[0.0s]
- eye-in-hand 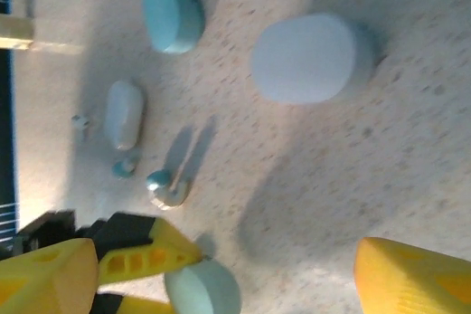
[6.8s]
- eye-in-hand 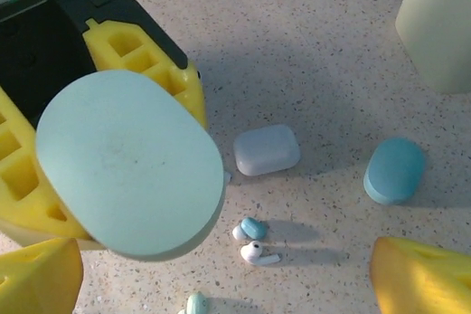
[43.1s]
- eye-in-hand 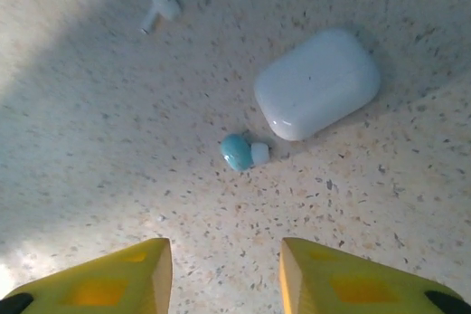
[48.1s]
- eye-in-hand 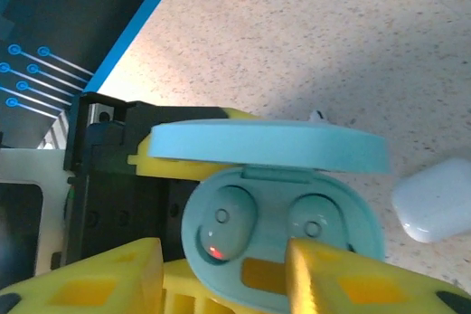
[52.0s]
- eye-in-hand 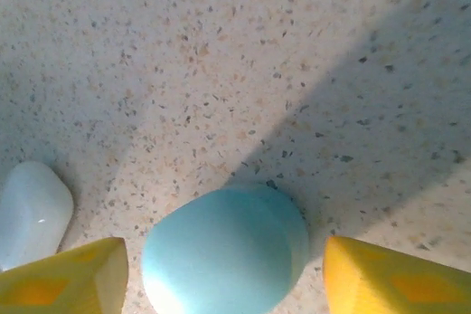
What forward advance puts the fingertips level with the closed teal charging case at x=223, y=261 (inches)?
0.4
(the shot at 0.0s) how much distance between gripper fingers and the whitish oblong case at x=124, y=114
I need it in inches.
9.2
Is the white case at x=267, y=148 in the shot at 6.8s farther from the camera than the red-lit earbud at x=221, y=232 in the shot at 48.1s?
yep
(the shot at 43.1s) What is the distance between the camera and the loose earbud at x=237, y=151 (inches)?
7.5
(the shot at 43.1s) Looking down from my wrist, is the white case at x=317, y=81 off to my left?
nope
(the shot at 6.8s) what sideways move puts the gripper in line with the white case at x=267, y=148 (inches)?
1.6 right
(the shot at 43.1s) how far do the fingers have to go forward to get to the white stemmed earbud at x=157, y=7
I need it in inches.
6.8
